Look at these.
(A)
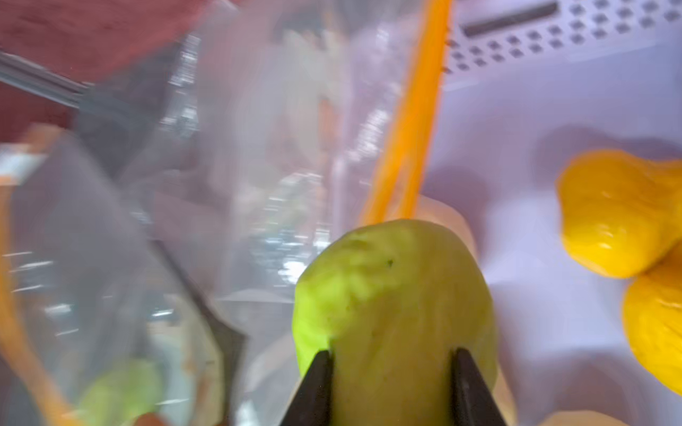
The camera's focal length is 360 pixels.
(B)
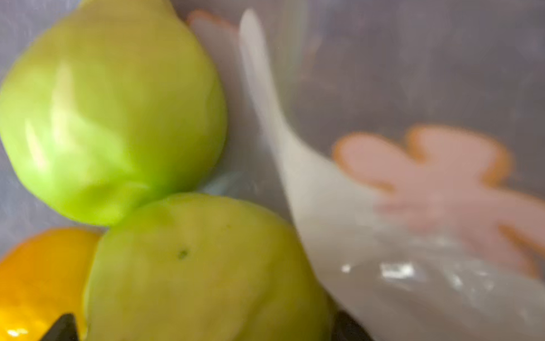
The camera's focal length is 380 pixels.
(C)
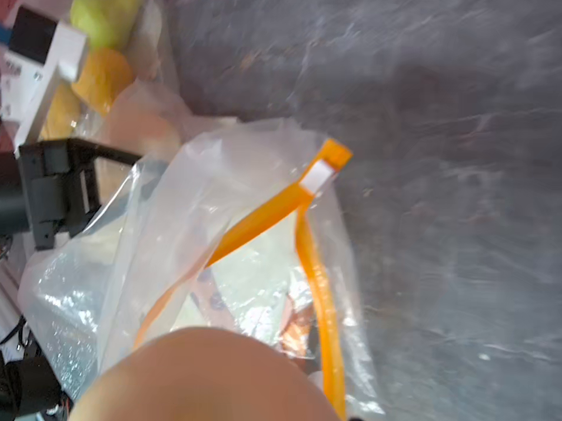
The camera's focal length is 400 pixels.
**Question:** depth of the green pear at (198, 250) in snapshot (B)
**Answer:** About 89mm

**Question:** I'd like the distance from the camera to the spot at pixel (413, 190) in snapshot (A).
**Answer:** About 179mm

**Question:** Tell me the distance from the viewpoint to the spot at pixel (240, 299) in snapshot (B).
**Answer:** About 83mm

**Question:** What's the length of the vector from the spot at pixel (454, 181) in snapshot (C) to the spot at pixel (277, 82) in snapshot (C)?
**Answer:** About 160mm

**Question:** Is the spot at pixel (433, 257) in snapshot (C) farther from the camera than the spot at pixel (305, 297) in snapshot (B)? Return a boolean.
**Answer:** True

